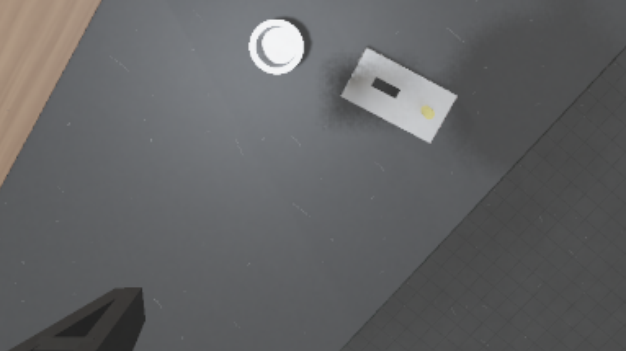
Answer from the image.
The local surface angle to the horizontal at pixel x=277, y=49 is 0°.
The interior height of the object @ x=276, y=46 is 1.9 centimeters.
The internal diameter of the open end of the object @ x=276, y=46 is 2.5 centimeters.
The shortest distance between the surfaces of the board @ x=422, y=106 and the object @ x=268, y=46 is 3.2 centimeters.
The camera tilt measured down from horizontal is 75°.
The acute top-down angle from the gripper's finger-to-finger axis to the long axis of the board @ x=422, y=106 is 27°.
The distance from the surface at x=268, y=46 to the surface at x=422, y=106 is 10.3 centimeters.
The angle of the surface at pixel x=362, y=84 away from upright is 89°.
